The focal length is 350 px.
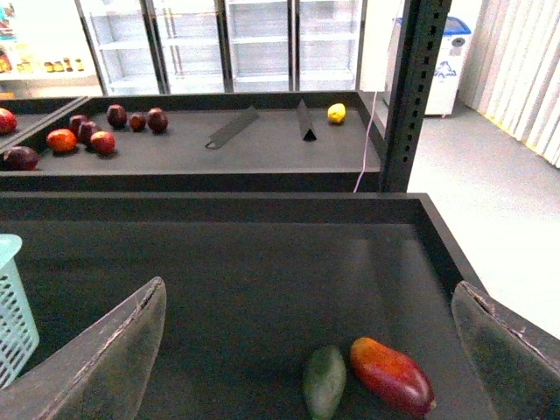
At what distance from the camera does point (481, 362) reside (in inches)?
3.43

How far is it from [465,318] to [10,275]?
57.3 centimetres

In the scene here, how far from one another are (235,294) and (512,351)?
598 mm

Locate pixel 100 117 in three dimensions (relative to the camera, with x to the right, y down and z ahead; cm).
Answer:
(-78.0, -41.8, 149.8)

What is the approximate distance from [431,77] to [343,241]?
377 mm

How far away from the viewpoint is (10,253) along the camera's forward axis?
0.457 metres

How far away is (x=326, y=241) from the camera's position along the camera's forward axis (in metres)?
0.777

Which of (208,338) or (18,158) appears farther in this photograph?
(18,158)

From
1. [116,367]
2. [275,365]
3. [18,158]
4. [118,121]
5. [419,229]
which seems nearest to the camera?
[116,367]

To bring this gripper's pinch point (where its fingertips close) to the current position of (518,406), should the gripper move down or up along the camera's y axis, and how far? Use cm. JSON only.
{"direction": "down", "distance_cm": 2.0}

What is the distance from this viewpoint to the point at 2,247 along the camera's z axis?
1.511ft

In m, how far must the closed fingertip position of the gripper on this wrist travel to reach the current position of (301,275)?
0.598

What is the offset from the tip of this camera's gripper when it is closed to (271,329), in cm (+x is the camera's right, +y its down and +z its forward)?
(-2.2, 16.8, 47.5)

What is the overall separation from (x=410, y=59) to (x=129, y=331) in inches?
28.69

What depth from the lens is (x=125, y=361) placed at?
0.252 ft

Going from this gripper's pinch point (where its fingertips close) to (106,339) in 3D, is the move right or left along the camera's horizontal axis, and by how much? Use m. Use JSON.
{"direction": "left", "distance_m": 0.044}

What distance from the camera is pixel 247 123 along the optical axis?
1379 mm

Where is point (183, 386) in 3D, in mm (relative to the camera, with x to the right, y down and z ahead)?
(-139, 246, 495)

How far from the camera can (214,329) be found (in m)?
0.579

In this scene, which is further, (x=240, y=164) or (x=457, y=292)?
(x=240, y=164)

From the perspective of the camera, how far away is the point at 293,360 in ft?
1.713

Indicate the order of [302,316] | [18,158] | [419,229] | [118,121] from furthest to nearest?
[118,121]
[18,158]
[419,229]
[302,316]

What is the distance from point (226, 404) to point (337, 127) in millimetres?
1084

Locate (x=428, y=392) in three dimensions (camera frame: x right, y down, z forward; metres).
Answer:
(0.187, 0.225, 0.435)

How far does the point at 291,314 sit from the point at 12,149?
1.042 meters

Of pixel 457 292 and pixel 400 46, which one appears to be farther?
pixel 400 46

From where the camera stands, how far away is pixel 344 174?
88.6 cm
